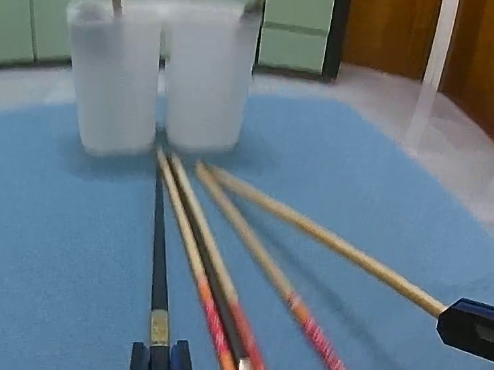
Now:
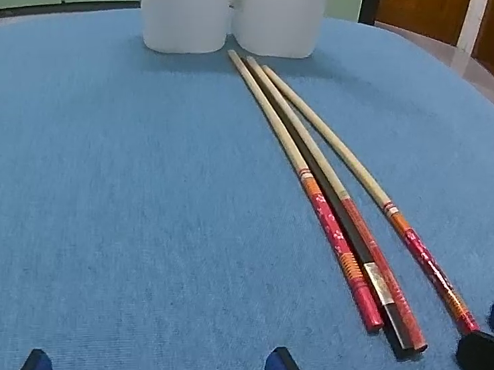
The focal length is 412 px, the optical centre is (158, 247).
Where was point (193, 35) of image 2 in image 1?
[124, 136]
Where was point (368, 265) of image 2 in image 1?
[242, 361]
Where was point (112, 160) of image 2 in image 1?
[42, 273]
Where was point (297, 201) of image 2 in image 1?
[191, 306]
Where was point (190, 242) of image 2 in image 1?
[96, 348]
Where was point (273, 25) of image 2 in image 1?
[197, 122]
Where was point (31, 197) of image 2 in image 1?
out of view
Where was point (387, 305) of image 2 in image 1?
out of view
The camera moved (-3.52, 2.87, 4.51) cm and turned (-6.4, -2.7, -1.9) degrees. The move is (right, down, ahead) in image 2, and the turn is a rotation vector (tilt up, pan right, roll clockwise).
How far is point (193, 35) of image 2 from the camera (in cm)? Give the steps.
Match in image 1: (124, 136)
Lens distortion: too large to triangulate
Estimated depth ~ 27.3 cm
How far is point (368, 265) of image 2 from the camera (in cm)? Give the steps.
Match in image 1: (242, 361)
Lens distortion: too large to triangulate
Estimated depth ~ 14.9 cm
